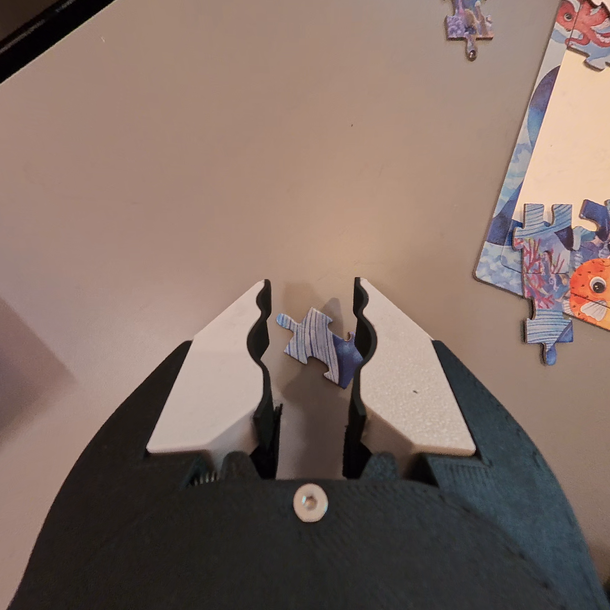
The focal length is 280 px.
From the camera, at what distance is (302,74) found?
0.624ft

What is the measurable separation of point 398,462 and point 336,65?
238mm

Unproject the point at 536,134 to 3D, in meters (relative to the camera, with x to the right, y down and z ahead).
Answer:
(0.165, -0.121, 0.195)

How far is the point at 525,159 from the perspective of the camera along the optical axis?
19.3 centimetres

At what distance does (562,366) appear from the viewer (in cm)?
18.5

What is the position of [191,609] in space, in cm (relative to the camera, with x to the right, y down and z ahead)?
(-1.6, 4.2, 3.8)

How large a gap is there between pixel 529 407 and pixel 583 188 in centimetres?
16.0

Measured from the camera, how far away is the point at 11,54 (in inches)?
7.40

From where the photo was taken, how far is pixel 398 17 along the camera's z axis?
0.20 meters

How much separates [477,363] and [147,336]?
21.4cm

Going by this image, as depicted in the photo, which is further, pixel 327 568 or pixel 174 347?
pixel 174 347

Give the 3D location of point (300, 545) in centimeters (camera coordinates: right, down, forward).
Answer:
(-0.1, 3.8, 4.3)

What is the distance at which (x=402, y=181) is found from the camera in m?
0.19

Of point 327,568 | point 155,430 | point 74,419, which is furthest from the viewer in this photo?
point 74,419

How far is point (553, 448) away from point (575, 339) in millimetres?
76

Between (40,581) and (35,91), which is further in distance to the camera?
(35,91)

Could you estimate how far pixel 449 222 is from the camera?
188mm

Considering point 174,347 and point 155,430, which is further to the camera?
point 174,347

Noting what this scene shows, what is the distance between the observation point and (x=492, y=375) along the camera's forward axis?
182 mm

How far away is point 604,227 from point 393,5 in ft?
0.71

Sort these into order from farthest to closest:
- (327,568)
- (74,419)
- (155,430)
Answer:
(74,419) > (155,430) > (327,568)

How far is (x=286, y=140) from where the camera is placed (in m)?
0.19
